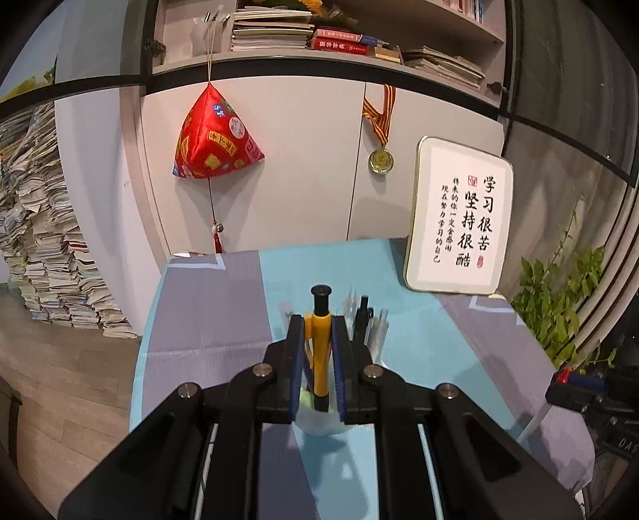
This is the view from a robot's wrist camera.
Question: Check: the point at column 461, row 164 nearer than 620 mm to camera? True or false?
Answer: True

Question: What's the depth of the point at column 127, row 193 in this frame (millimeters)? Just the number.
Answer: 420

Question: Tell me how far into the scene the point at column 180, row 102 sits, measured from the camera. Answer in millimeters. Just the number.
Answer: 388

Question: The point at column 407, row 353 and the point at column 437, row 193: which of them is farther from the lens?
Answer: point at column 437, row 193

